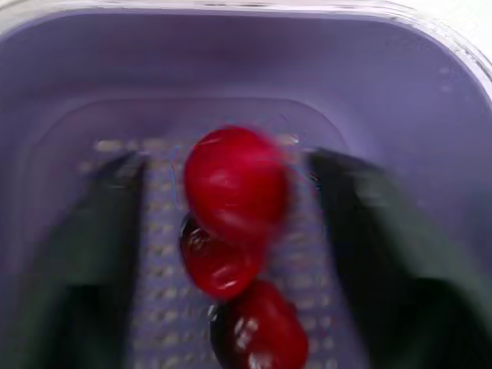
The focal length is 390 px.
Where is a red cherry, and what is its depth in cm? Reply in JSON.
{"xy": [237, 182], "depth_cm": 9.0}
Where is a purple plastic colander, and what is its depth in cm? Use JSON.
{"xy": [436, 99], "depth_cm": 12.1}
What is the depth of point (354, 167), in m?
0.081
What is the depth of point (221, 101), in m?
0.148
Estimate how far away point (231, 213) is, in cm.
9.0
